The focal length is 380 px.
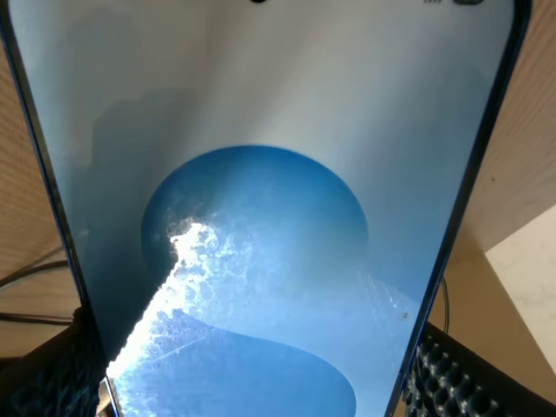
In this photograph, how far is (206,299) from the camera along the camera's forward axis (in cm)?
7.5

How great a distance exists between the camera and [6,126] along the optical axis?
0.373 ft

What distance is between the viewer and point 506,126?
24.7cm

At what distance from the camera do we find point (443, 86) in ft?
0.190

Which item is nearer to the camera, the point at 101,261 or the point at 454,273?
the point at 101,261

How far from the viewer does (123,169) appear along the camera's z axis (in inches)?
2.45

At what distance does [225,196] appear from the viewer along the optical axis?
0.213 ft

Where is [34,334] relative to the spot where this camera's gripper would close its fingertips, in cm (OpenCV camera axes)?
(-22.6, 8.6, 24.7)

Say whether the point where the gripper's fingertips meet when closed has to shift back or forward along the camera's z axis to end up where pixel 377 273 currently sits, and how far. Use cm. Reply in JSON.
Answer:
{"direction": "back", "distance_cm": 2.2}

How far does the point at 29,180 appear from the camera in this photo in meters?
0.141

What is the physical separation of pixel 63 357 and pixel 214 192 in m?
0.049

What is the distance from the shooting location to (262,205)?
6.6 cm

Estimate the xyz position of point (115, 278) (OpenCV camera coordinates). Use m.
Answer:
(-0.032, 0.014, 0.073)

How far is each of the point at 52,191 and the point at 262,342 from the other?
51 millimetres

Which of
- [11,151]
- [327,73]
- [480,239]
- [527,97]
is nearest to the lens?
[327,73]

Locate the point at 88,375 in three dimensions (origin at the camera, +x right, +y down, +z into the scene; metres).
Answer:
(-0.042, 0.037, 0.081)

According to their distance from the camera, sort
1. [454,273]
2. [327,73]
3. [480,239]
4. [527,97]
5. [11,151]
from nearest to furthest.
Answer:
1. [327,73]
2. [11,151]
3. [527,97]
4. [480,239]
5. [454,273]

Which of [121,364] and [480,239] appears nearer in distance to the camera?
[121,364]

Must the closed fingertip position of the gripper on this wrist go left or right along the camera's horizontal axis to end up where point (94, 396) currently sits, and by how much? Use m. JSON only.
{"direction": "left", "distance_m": 0.035}

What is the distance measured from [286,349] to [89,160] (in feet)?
0.180

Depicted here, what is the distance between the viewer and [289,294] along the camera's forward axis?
7.5cm

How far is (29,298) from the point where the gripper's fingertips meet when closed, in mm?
234

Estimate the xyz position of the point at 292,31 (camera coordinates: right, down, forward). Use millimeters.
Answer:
(2, -25, 53)

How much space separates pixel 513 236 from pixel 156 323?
843mm

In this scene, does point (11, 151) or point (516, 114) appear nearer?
point (11, 151)
